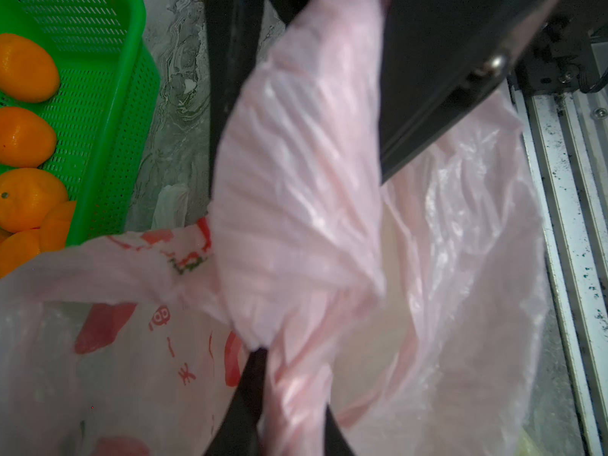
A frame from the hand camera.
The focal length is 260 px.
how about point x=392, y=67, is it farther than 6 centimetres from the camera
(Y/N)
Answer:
N
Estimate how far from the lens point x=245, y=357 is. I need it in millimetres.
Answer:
about 175 millimetres
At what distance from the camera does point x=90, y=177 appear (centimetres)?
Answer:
about 21.6 centimetres
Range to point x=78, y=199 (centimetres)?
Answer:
about 21.3 centimetres
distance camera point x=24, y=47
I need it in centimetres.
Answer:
about 29.1 centimetres
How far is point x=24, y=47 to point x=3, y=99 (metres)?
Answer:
about 0.082 metres
